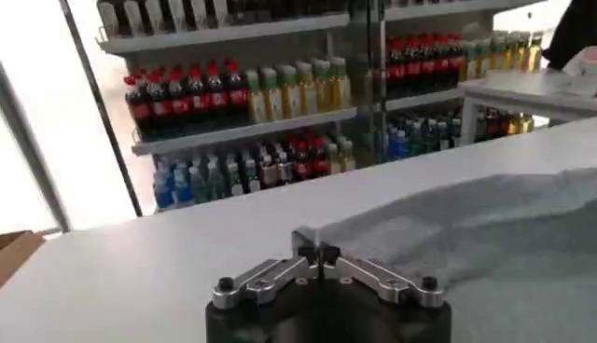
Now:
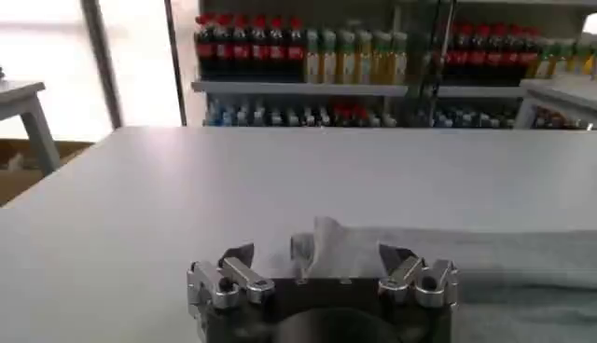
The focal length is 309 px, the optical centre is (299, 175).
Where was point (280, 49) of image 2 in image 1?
[221, 95]
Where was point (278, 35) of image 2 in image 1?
[217, 82]
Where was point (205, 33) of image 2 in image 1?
[138, 93]
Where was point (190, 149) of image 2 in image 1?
[141, 252]
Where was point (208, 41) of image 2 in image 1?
[142, 101]
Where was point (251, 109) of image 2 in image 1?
[203, 160]
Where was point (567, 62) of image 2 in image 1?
[490, 60]
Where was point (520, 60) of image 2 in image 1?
[451, 64]
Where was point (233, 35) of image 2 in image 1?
[169, 90]
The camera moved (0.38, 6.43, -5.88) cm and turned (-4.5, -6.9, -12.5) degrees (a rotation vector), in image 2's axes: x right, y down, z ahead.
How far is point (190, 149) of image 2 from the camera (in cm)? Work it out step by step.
In image 1: (141, 252)
Lens distortion: small
Without the rotation = (141, 252) rotated by (4.5, 6.9, 12.5) degrees = (177, 194)
Shift in y = 194 - 149 = 45 px
Pixels from centre = 194 - 175 = 19 px
Depth = (focal length * move down - pixels from centre * move ahead) / shift = (309 * 6.43 - 19 * (-5.88)) / 45 = (1986.87 - (-111.72)) / 45 = 2098.59 / 45 = 46.6 cm
